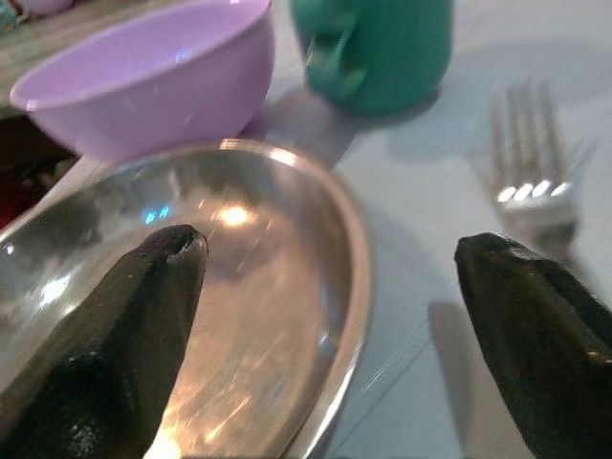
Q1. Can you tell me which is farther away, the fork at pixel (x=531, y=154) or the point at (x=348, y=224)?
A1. The fork at pixel (x=531, y=154).

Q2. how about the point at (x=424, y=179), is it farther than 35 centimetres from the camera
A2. No.

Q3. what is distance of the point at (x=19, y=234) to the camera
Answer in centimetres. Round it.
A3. 18 centimetres.

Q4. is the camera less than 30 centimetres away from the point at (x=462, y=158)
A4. Yes.

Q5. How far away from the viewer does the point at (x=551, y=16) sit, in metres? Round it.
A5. 0.25 metres.

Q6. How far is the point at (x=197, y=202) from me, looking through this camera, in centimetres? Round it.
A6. 18 centimetres.

